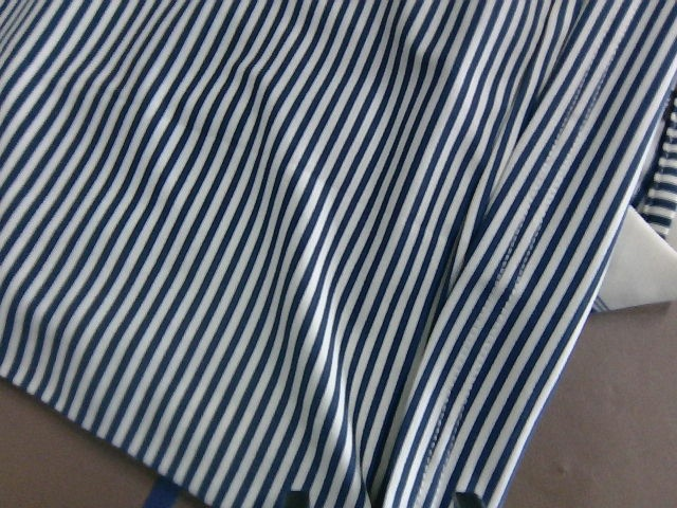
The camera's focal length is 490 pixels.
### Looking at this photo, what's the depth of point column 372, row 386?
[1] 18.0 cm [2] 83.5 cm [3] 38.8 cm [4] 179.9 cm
[1]

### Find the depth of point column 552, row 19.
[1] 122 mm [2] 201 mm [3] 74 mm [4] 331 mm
[2]

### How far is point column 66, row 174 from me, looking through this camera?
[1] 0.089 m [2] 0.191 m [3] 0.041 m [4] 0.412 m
[2]

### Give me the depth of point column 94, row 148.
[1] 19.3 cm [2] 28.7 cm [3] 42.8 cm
[1]

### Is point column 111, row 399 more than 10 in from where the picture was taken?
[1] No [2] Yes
[1]

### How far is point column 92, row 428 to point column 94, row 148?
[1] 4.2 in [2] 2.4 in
[1]

